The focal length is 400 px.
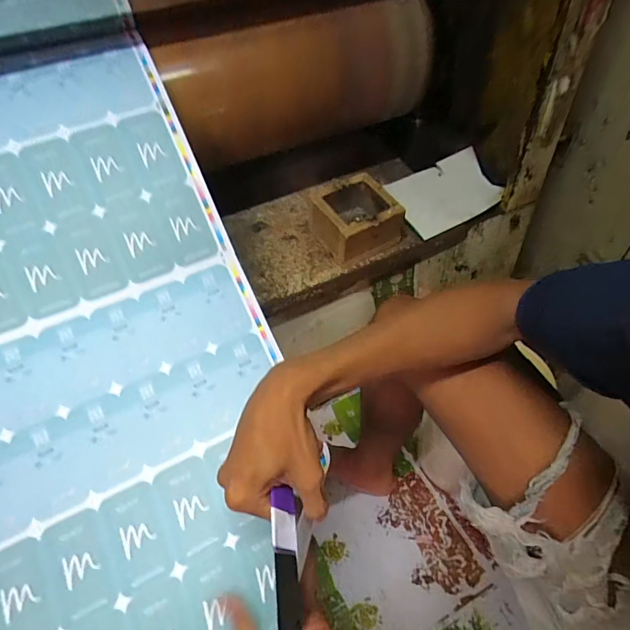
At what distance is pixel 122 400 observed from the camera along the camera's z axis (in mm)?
436

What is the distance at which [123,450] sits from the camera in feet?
1.39

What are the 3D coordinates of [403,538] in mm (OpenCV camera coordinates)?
(159, 401, 716)

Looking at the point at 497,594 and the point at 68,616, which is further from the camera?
the point at 497,594

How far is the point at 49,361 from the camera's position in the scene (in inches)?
17.09

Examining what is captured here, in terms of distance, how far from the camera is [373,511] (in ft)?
2.46

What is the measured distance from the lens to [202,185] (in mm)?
490

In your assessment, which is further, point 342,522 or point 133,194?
point 342,522

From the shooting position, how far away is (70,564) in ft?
1.26

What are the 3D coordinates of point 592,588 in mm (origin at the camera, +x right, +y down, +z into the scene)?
(239, 236, 345)

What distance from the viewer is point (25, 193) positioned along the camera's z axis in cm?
45.1

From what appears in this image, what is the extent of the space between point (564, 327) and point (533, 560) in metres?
0.22

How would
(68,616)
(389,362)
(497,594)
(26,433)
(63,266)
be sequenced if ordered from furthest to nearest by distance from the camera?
(497,594)
(63,266)
(26,433)
(68,616)
(389,362)

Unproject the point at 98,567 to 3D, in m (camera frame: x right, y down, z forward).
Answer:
(-0.209, 0.244, 0.385)

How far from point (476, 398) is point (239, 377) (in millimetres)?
257

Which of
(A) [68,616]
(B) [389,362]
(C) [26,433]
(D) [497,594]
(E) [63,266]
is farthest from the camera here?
(D) [497,594]

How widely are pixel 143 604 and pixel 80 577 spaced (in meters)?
0.07

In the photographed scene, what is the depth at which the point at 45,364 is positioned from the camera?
0.43 metres

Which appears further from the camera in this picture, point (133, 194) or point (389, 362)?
point (133, 194)

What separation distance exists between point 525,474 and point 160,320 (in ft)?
1.35

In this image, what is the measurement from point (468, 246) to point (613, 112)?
352 millimetres

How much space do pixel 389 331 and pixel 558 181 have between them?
770 millimetres

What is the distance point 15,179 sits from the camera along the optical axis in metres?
0.45
